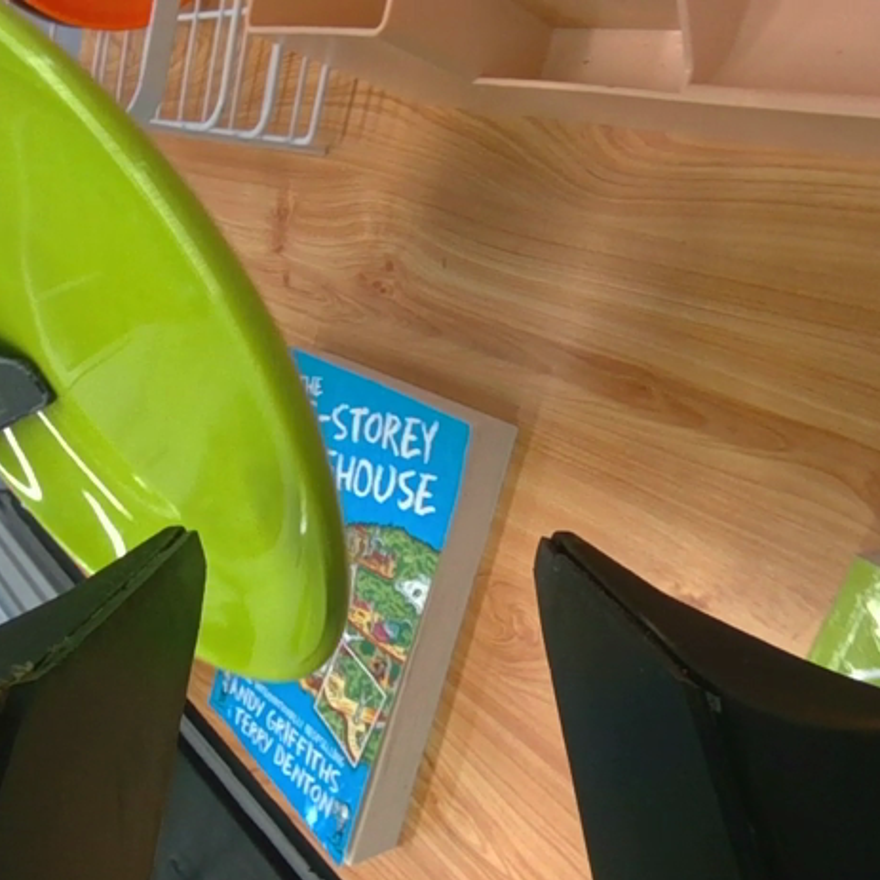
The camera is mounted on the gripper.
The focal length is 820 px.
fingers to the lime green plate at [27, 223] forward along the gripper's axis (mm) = 55
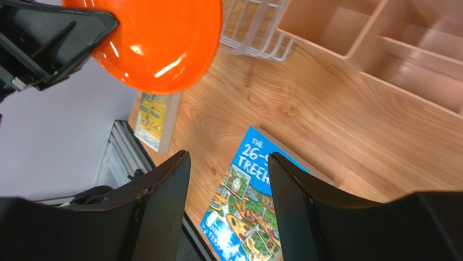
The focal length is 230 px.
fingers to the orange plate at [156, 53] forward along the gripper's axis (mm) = 110
